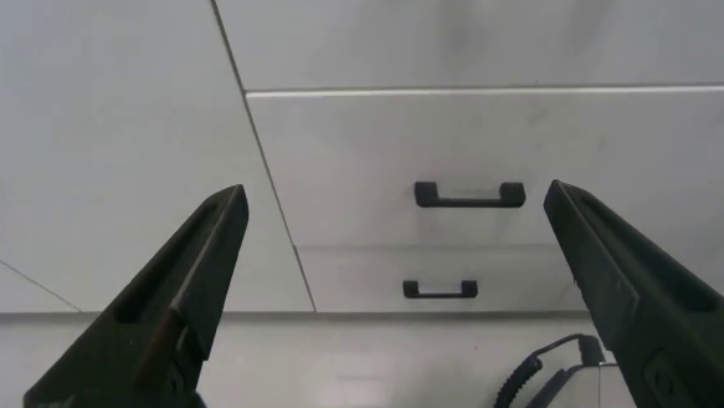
Which one is more in the foreground, point (523, 35) or point (82, 306)?

Point (523, 35).

Distance from camera to point (424, 396) minus distance to point (55, 35): what is it? Round it.

36 centimetres.

Work out how far point (424, 396) is from point (55, 35). Round it.

61 centimetres.

